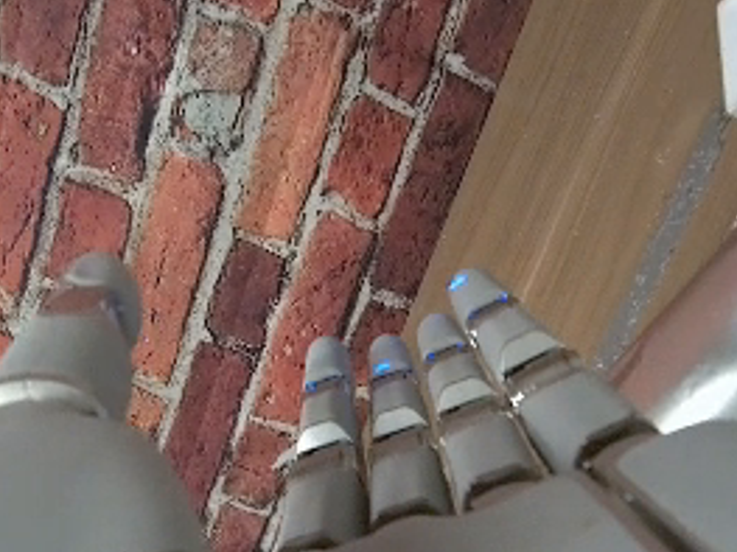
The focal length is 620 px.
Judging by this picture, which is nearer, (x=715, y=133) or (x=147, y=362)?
(x=715, y=133)

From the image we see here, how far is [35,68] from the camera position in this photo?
0.488 metres

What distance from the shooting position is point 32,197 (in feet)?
1.666

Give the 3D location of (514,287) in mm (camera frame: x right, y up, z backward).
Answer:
(100, -10, -453)

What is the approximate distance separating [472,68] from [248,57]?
19.7 cm

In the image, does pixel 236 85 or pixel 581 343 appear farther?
pixel 236 85

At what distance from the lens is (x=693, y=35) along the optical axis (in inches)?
14.73

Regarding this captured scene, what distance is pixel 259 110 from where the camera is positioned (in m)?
0.538

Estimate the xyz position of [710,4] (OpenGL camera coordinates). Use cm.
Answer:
(17.8, 12.9, -37.2)

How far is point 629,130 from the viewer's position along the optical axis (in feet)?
1.305

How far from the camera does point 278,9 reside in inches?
20.89

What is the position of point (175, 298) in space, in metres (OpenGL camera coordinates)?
(-0.175, -0.020, -0.547)

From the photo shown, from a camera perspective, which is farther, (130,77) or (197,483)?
(197,483)

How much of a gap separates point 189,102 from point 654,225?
35.9 centimetres

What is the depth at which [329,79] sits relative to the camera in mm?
548

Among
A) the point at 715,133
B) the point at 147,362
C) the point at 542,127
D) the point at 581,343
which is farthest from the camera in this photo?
the point at 147,362

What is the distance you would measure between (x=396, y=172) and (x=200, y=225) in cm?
18.0

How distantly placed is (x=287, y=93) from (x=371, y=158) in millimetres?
88

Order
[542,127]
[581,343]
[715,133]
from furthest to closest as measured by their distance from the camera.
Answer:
[542,127] > [581,343] > [715,133]

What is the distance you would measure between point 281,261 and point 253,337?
0.070 meters

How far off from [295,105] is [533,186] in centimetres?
20.7

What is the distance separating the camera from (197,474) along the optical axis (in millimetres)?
579

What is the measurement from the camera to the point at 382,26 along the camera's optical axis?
55.6 cm
